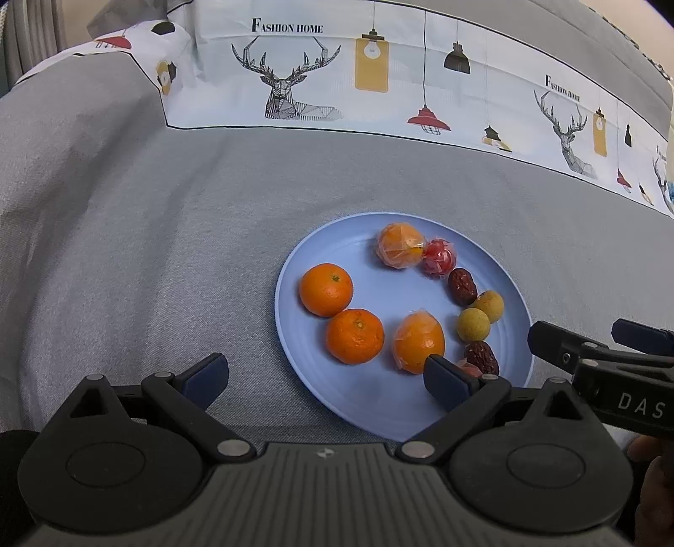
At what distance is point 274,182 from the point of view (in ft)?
1.10

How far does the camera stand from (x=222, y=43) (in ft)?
1.38

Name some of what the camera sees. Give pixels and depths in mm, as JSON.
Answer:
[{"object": "blue plate", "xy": [379, 404], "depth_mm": 193}, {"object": "grey bedspread", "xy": [148, 253], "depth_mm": 250}]

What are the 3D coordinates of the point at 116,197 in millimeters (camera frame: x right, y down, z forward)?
(-237, -92, 286)

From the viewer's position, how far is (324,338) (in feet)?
0.71

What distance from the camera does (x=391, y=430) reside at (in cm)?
17.7

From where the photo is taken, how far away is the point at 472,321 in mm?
216

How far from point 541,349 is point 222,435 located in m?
0.17

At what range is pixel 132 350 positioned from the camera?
194mm

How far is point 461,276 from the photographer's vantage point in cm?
25.0

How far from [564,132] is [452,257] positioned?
596 millimetres

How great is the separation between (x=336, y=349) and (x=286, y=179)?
0.22 meters

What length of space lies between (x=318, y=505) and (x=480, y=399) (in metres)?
0.06

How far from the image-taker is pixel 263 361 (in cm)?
20.7

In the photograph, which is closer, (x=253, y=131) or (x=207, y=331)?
(x=207, y=331)

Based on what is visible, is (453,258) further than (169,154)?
No

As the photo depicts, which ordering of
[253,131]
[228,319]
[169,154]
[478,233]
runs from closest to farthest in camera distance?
[228,319], [478,233], [169,154], [253,131]

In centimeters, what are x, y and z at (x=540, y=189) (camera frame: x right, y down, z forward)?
(34.7, -14.9, 41.2)
